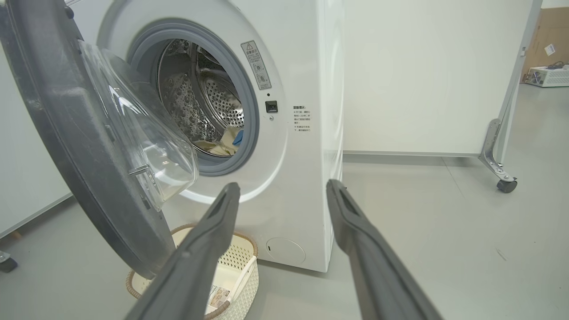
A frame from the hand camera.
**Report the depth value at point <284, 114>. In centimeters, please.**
41.5

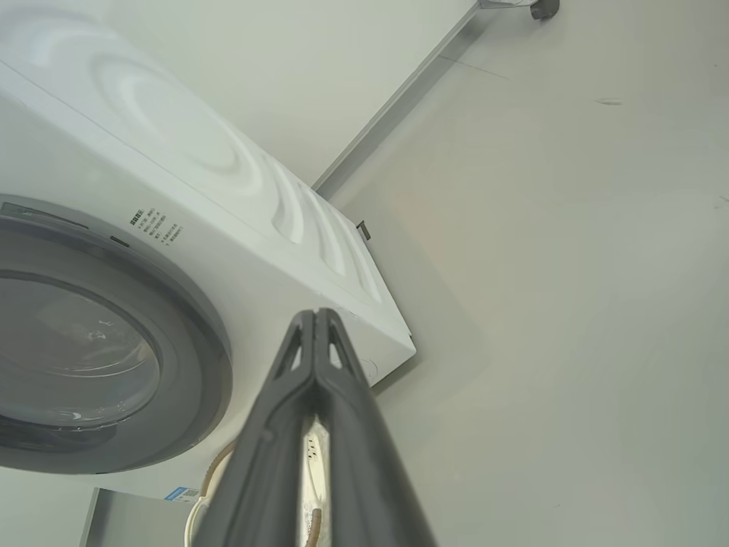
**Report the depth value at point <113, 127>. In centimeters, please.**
37.3

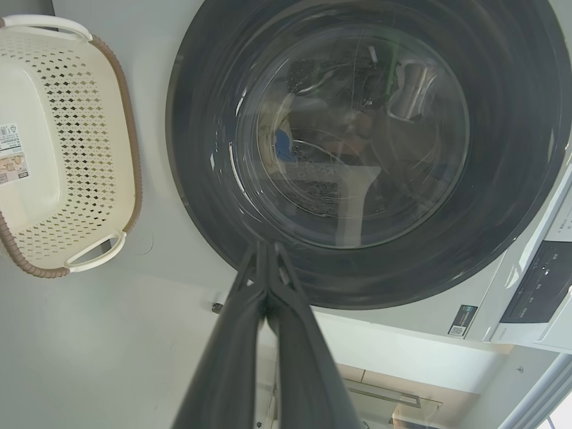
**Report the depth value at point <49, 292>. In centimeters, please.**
50.6

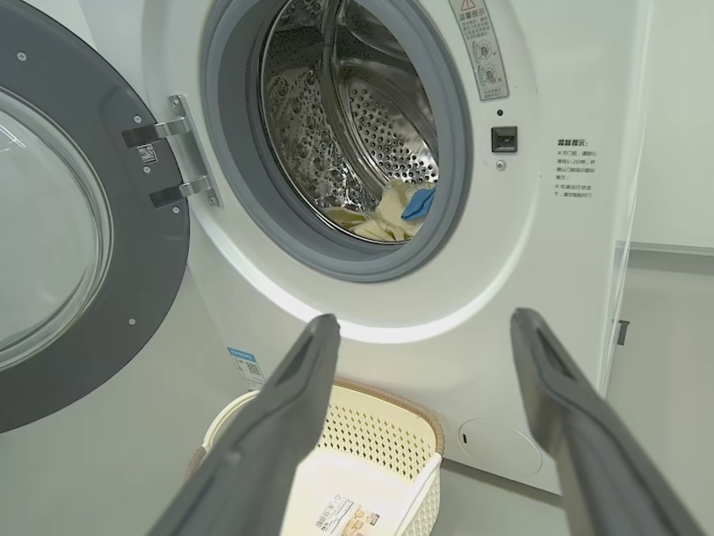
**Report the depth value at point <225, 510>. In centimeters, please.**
6.5

